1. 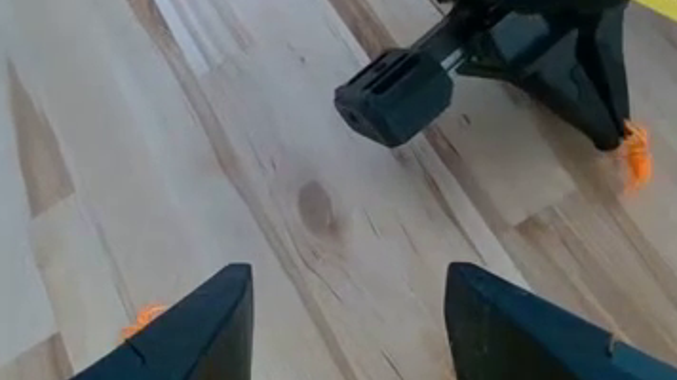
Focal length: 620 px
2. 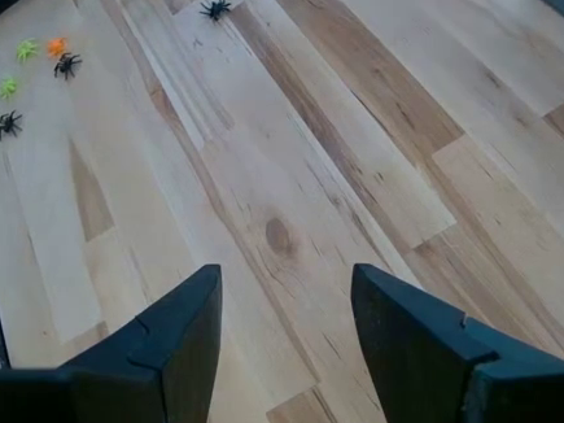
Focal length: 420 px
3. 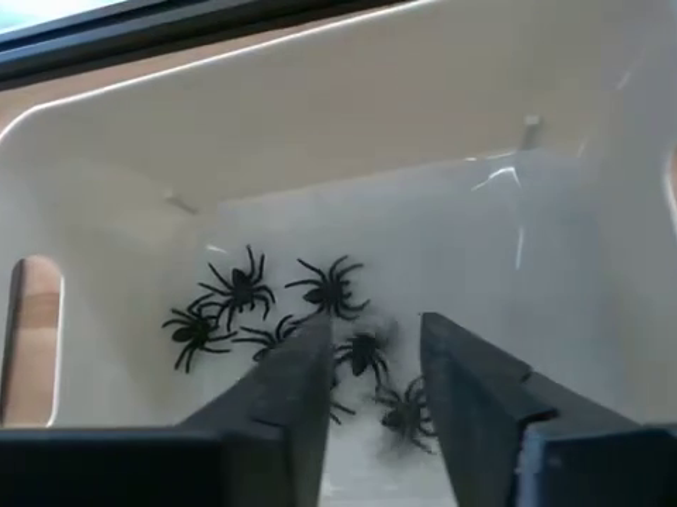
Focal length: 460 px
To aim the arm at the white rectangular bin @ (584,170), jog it 77 millimeters right and 26 millimeters up.
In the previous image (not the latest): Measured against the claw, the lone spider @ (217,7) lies left.
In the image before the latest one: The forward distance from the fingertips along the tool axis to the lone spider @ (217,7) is 359 millimeters.
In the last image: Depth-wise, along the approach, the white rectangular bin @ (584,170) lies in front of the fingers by 67 millimeters.
